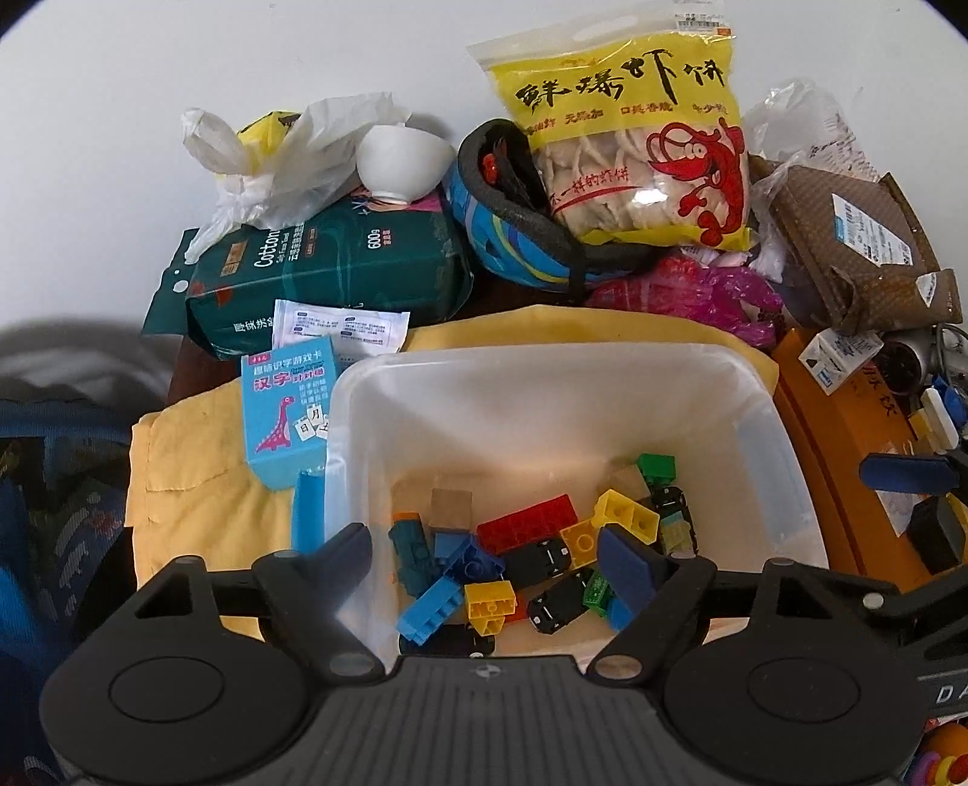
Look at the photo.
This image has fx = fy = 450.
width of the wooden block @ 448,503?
1.2 inches
